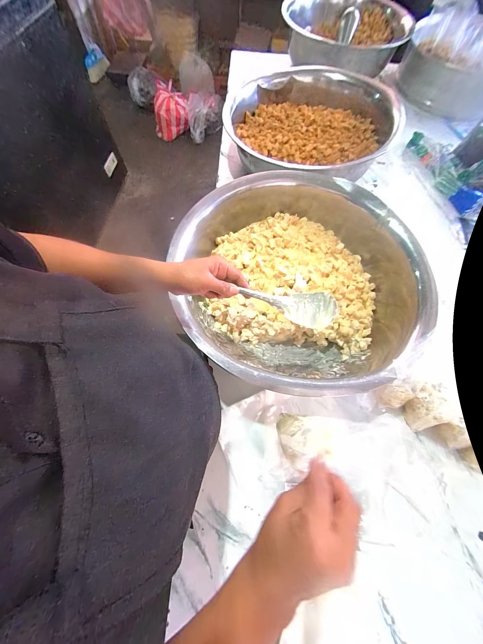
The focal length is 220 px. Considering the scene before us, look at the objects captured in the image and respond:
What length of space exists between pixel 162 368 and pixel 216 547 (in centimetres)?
43.9

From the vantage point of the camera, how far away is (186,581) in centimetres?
40.7

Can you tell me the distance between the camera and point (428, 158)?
87.3 centimetres

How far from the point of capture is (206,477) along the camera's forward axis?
475 mm

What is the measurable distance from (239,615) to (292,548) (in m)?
0.077

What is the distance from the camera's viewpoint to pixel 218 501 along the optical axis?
0.463 metres

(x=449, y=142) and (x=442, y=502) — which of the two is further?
(x=449, y=142)

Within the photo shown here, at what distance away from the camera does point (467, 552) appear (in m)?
0.440

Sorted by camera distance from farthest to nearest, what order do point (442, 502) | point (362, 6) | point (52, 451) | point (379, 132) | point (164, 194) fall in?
point (164, 194) → point (362, 6) → point (379, 132) → point (442, 502) → point (52, 451)

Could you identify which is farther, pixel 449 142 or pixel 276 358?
pixel 449 142

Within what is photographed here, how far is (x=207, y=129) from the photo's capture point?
1.907 m

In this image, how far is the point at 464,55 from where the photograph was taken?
0.914 metres

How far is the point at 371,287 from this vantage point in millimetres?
591

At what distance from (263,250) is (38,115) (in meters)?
1.781

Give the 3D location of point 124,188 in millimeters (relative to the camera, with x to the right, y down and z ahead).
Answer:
(-999, -1135, 1904)

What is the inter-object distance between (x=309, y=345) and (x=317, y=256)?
23.2 cm

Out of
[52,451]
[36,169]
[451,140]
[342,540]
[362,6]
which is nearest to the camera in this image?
[52,451]

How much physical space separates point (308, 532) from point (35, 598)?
169 millimetres

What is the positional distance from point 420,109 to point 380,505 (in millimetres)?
1663

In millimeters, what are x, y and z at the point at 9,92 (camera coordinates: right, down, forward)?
(-1173, -1162, 1129)

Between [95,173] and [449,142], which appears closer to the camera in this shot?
[449,142]

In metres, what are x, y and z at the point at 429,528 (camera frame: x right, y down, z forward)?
(0.382, 0.419, 0.453)

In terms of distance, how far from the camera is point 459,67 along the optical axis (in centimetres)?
93.7
